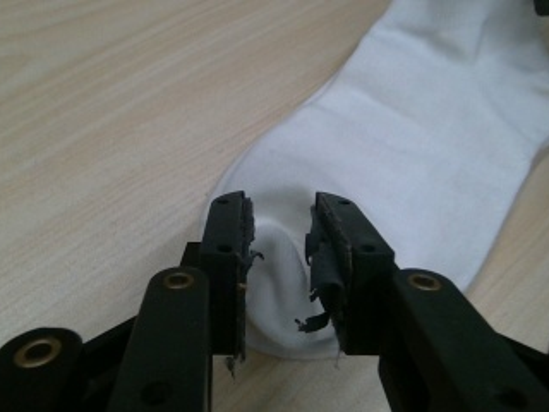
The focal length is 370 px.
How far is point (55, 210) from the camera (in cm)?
12.4
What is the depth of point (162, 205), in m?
0.129
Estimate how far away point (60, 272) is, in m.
0.114
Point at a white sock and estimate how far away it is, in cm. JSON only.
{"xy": [416, 138], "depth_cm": 15.1}
